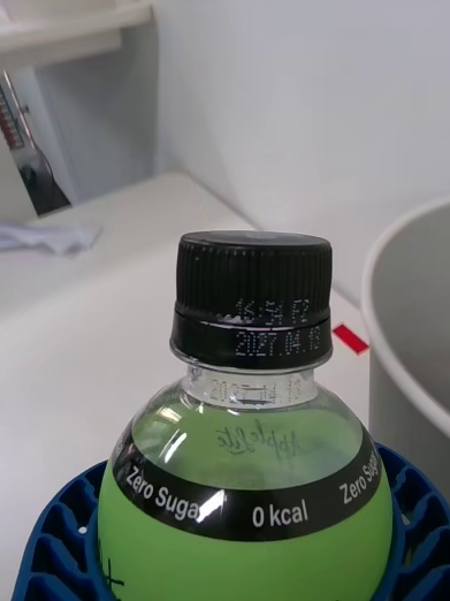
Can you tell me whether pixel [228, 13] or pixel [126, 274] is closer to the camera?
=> pixel [228, 13]
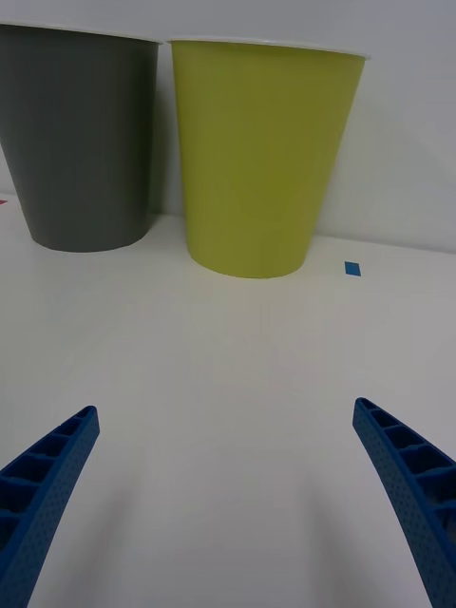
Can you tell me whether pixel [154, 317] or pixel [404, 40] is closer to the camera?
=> pixel [154, 317]
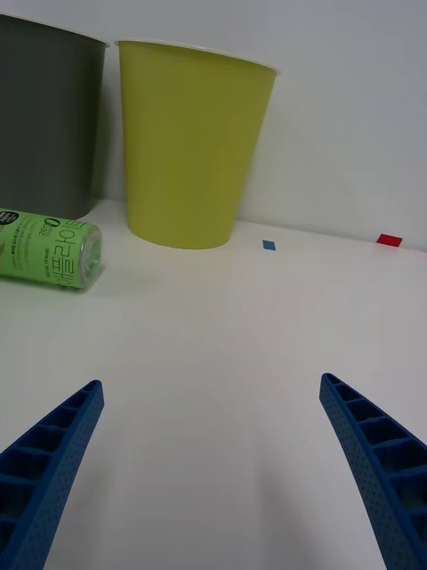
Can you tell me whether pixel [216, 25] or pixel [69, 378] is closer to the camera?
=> pixel [69, 378]
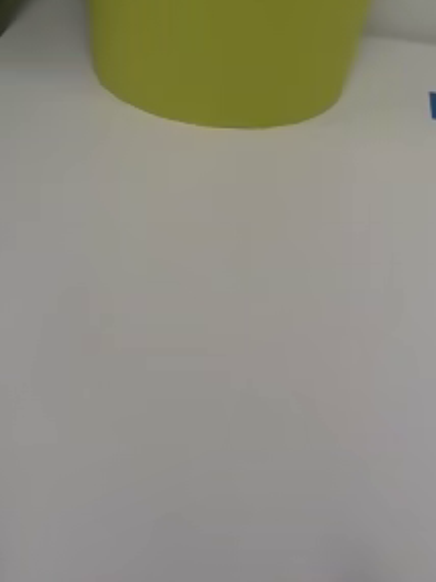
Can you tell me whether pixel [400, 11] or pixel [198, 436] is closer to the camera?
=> pixel [198, 436]
